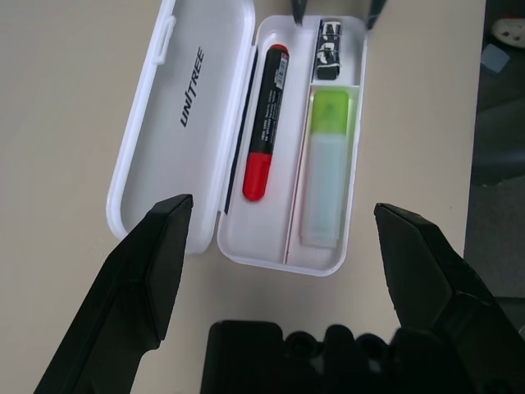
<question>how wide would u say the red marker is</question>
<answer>It measures about 16 mm.</answer>
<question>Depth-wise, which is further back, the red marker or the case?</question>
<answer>The more distant is the red marker.</answer>
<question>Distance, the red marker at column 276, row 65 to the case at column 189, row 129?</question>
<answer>Just about 93 mm.</answer>
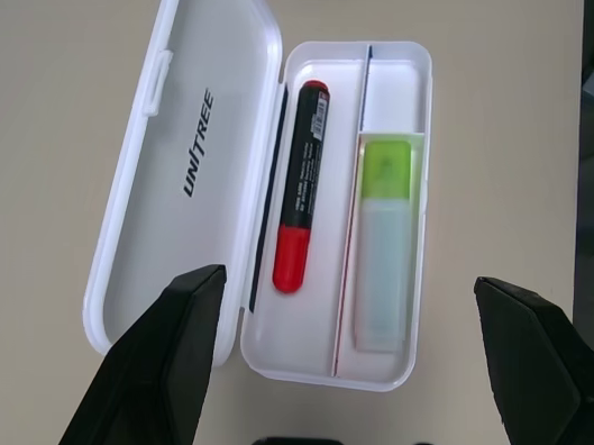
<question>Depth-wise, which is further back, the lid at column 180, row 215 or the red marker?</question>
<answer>The more distant is the red marker.</answer>
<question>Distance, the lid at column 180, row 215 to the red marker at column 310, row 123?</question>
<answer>Just about 100 mm.</answer>
